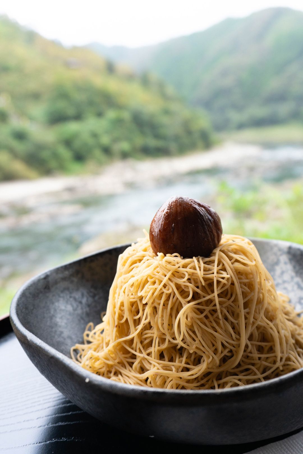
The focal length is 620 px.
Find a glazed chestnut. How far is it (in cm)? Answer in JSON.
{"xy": [185, 228], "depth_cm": 28.3}
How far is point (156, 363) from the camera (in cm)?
27.0
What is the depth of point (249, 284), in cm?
28.5
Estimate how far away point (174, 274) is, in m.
0.278
